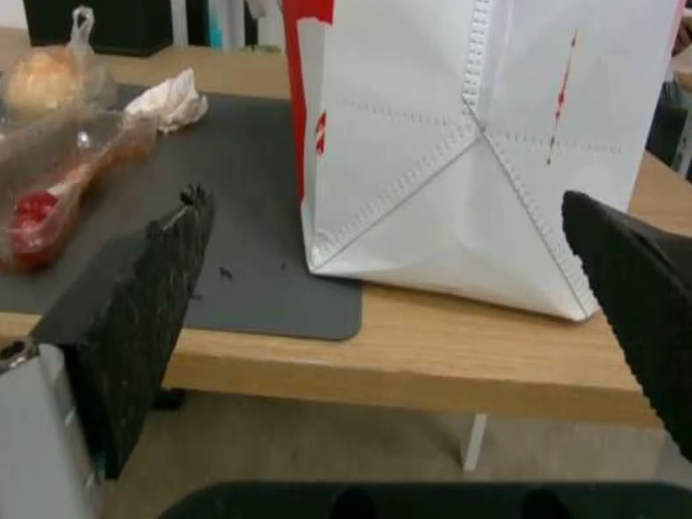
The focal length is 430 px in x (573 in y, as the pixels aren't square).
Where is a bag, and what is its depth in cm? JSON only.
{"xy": [478, 36], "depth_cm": 24.5}
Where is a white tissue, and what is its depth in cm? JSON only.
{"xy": [172, 101], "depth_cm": 49.2}
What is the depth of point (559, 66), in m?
0.242
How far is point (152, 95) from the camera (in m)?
0.483
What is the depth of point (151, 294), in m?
0.092
